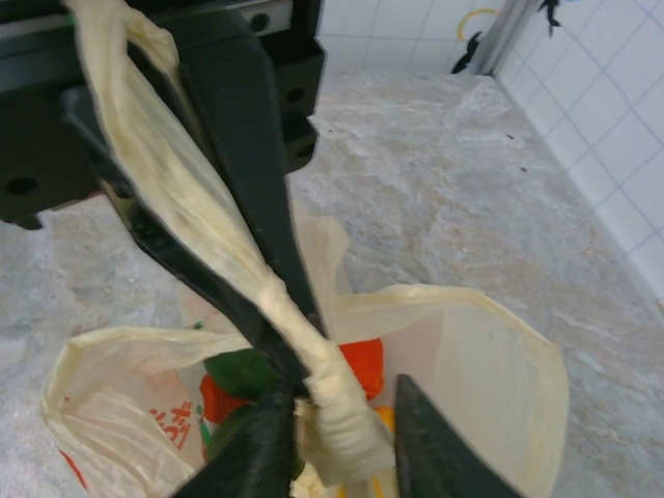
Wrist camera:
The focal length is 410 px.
Q1. how far away is pixel (380,94) from the camera in this shot
Round it. Spell it out.
A1. sixty-two centimetres

Q2. Tell me the distance from the viewpoint to pixel (236,195). Round it. Spell it out.
A2. nine centimetres

Q3. Pixel (519,210) from pixel (183,322), distance? Round it. Spell it out.
A3. forty-three centimetres

Q4. Work out how far pixel (255,121) is from the camera's viewpoint. Round it. Spell it out.
A4. nine centimetres

Q5. Of pixel (519,210) and pixel (519,86), which is a longer way from the camera?
A5. pixel (519,86)

Q6. Pixel (612,103) closer than pixel (183,322)?
A6. no

Q7. Roughly how far is pixel (380,94) from pixel (519,86) in the actual scene? Round it. Spell it out.
A7. twenty-seven centimetres

